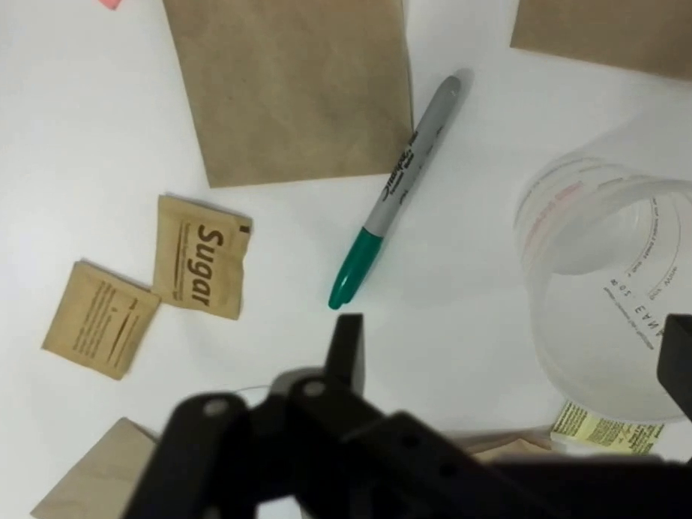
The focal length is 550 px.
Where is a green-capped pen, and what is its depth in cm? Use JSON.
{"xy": [393, 192], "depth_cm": 27.3}
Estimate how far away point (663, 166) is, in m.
0.280
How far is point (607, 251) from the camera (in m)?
0.286
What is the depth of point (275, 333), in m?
0.315
